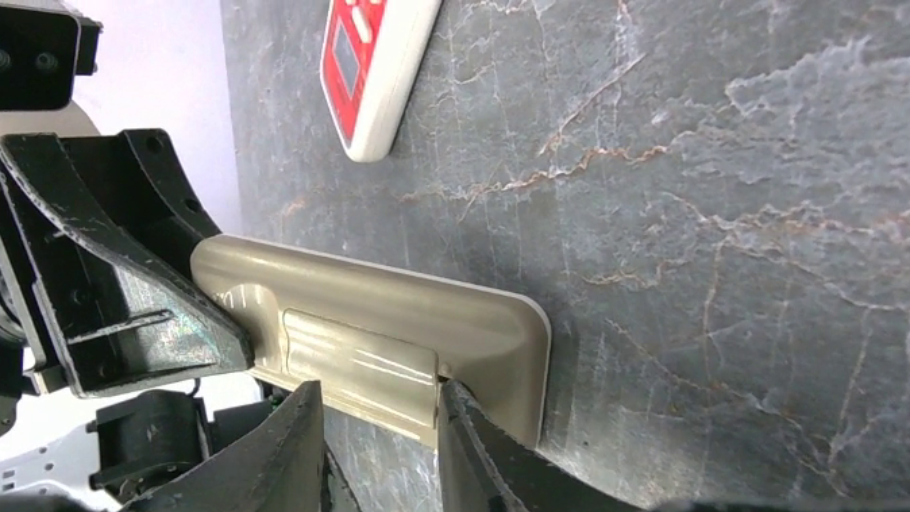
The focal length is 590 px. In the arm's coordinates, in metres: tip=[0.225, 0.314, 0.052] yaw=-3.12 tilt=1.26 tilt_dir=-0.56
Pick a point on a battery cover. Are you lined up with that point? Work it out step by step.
Battery cover: pixel (362, 355)
Spot straight below the gripper: (521, 366)
Error right in the picture: about -0.020 m
Error up in the picture: about 0.002 m
Picture right, in the arm's axes = (cos(yaw), sin(yaw)) = (cos(-3.12), sin(-3.12)) = (-1.000, -0.022)
Picture up, in the arm's axes = (-sin(yaw), cos(yaw)) = (0.022, -1.000)
Move = error right * picture right + error up * picture up = -0.020 * (-1.000, -0.022) + 0.002 * (0.022, -1.000) = (0.020, -0.002) m
Goal = tip + move = (0.225, 0.314) + (0.020, -0.002) = (0.245, 0.312) m
Length of the move = sqrt(0.020^2 + (-0.002)^2) = 0.02010 m
Lined up (within 0.02 m)? 0.02010 >= 0.02, so no
